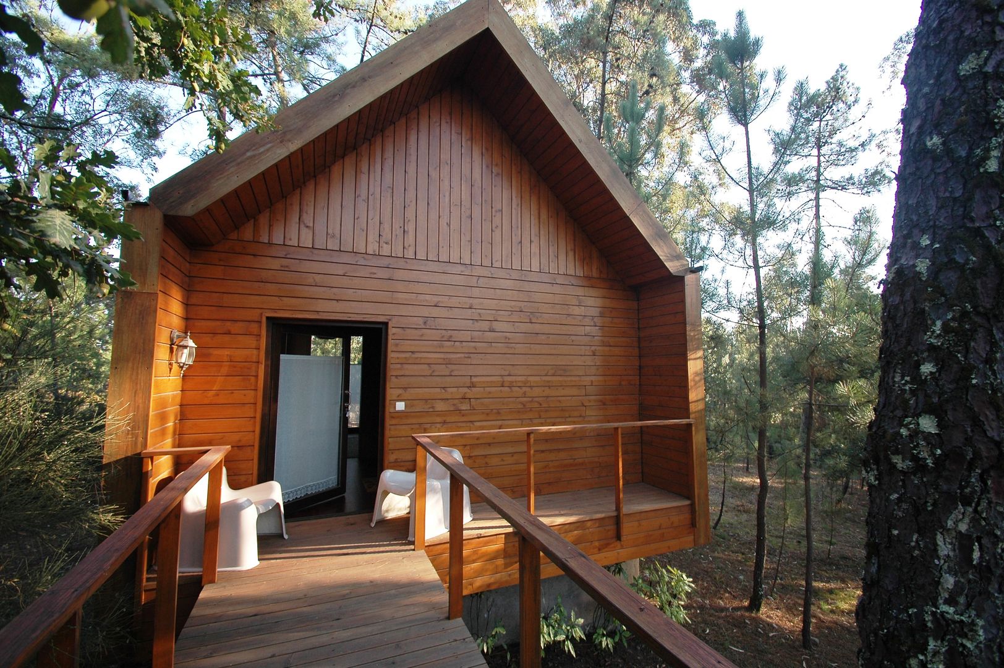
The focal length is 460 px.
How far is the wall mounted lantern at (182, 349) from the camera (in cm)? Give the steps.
Edges: (184, 332), (182, 375)
Actual size ≈ 33.1 cm
Size in the image = √((184 − 182)² + (375 − 332)²) = 43 px
Depth = focal length × actual size / size in the image = 460 × 33.1 / 43 = 354.1 cm
